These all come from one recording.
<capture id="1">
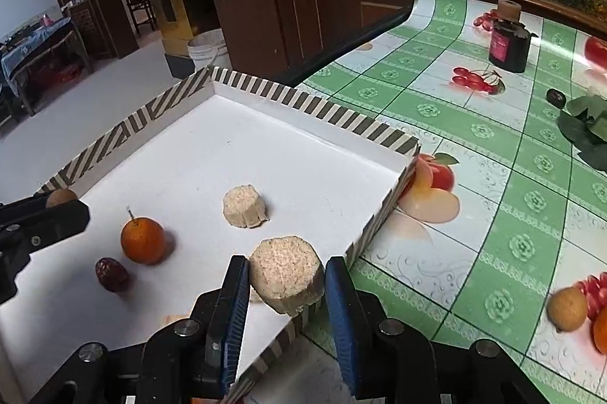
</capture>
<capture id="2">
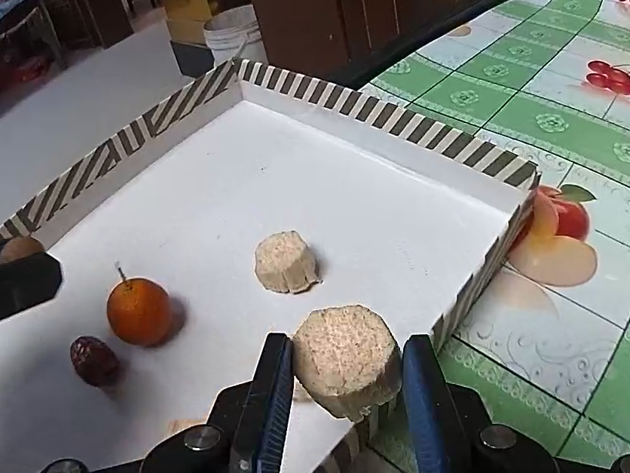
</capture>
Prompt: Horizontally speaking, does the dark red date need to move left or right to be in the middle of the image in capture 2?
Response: Right

